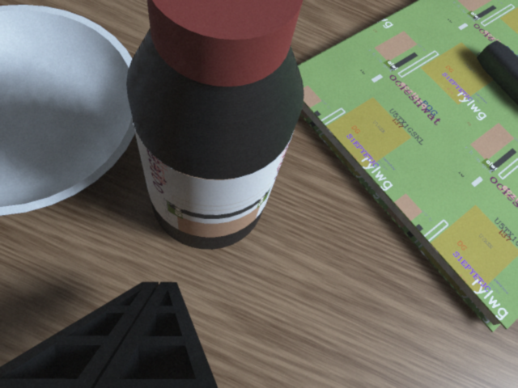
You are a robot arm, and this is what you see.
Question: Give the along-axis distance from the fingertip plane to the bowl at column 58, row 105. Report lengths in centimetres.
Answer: 6.7 centimetres.

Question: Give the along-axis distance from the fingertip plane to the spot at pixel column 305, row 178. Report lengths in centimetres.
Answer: 6.4 centimetres.

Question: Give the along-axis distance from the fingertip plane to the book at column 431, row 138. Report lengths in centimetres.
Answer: 7.4 centimetres.

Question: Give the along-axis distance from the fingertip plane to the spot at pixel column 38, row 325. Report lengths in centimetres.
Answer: 1.6 centimetres.

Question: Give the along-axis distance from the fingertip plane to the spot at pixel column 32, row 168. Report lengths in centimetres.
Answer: 4.8 centimetres.

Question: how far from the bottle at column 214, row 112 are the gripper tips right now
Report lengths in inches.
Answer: 2.4 inches.

